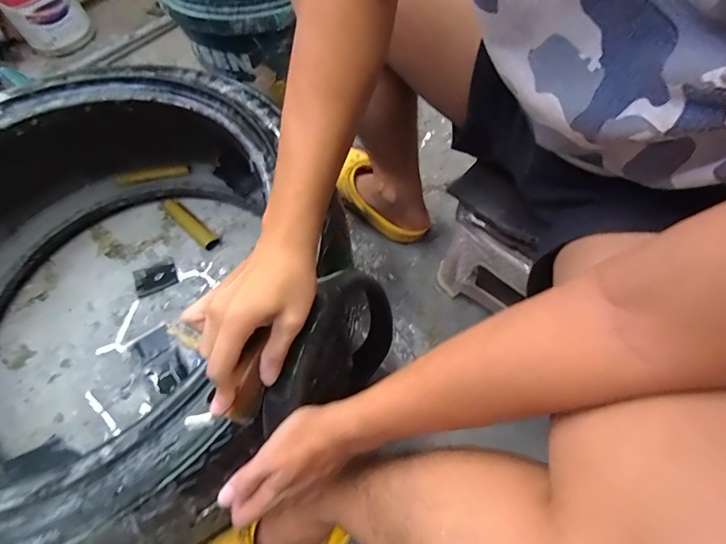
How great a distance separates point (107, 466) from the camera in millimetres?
334

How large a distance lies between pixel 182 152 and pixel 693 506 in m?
0.818

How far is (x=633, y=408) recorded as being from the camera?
0.633 ft

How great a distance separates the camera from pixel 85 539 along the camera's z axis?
1.038 ft

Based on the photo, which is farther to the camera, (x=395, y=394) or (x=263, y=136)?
(x=263, y=136)

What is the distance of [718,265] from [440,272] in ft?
1.710

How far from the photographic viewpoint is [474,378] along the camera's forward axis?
0.815ft

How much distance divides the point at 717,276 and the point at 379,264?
552 mm

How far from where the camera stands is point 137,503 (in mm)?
327

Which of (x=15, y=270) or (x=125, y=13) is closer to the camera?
(x=15, y=270)

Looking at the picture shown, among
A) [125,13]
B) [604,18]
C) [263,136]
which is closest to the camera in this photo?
[604,18]

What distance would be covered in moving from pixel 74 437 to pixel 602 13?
0.767 meters

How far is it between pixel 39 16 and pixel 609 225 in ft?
4.306

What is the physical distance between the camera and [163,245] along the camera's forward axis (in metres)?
0.754

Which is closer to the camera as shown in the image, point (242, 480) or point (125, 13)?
point (242, 480)

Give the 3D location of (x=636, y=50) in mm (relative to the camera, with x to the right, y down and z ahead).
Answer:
(146, -119, 217)

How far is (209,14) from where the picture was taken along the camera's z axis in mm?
572

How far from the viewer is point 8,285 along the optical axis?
694 millimetres

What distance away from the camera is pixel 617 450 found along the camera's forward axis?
0.182m

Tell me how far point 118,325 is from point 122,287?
2.80 inches

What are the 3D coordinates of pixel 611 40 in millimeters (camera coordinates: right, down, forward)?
(138, -129, 227)

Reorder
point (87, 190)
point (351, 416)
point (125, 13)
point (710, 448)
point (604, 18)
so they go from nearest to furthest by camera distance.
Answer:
point (710, 448)
point (604, 18)
point (351, 416)
point (87, 190)
point (125, 13)

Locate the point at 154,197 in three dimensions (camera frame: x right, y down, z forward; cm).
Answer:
(-40.6, -14.4, 78.7)
